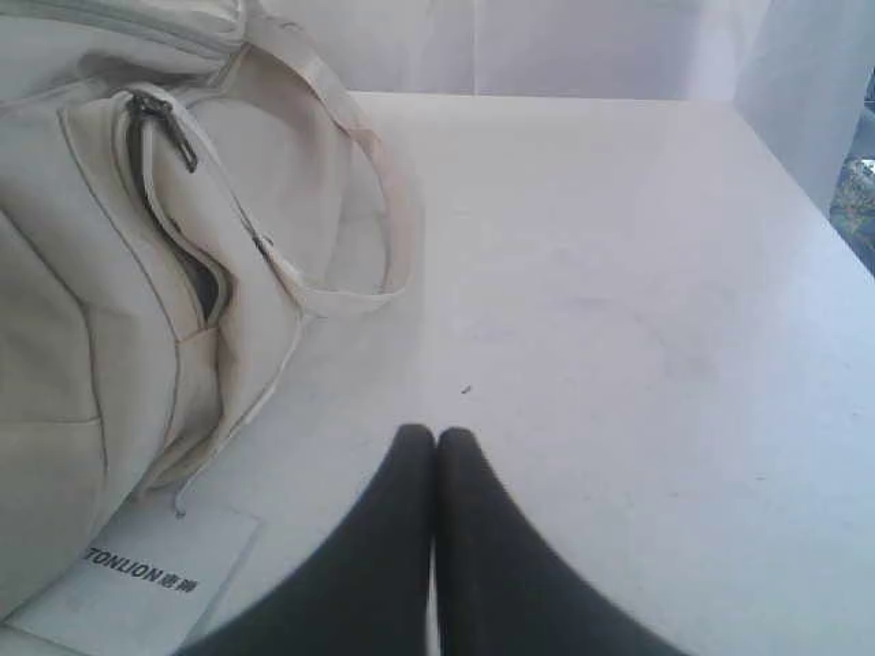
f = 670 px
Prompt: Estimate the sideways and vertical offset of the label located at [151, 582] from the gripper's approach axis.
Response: It's 11.1 cm left and 12.7 cm down in the gripper's frame.

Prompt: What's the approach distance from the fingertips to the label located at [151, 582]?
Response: About 11.3 cm.

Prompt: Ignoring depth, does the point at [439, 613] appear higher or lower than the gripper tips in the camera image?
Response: The point at [439, 613] is lower in the camera image.

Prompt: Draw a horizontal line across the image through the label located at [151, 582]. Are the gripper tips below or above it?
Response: The gripper tips appear above the label located at [151, 582] in the image.

